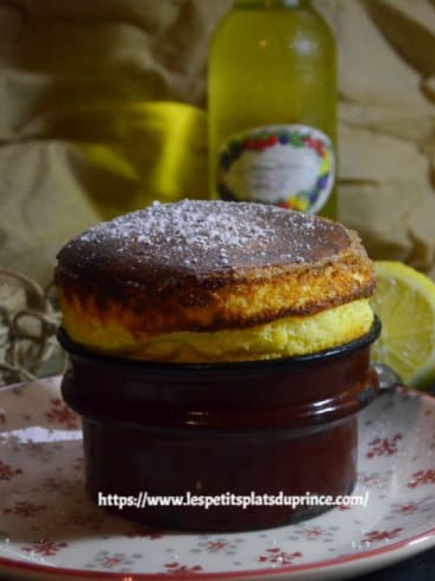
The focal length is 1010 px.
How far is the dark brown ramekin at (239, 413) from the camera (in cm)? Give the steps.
Opposite edges: (61, 397), (377, 385)
Actual size ~ 8.9 cm
Size in the image = sqrt((377 - 61)**2 + (397 - 385)**2) = 316 px
Distance from the camera = focal length * actual size / size in the image = 1010 * 8.9 / 316 = 28.4 cm
